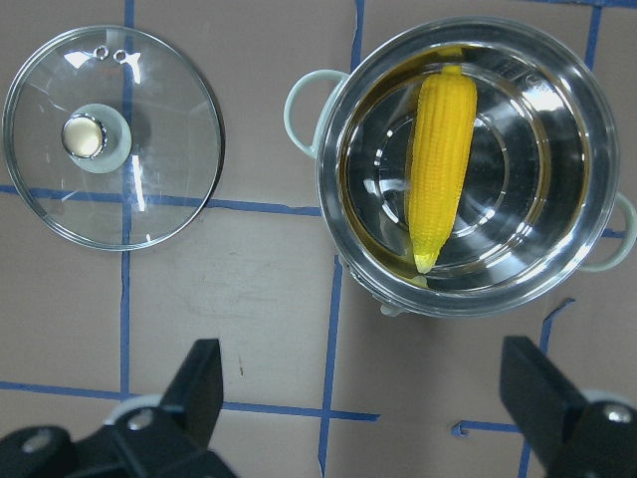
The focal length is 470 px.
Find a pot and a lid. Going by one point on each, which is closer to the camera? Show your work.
Pot: pixel (332, 188), depth ≈ 37.7 cm
Lid: pixel (111, 137), depth ≈ 46.0 cm
Comparison: 37.7 < 46.0
Answer: pot
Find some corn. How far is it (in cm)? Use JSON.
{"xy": [442, 158], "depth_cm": 40.7}
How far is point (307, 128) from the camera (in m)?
0.50
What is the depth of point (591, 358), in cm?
53.1
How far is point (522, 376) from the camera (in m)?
0.13
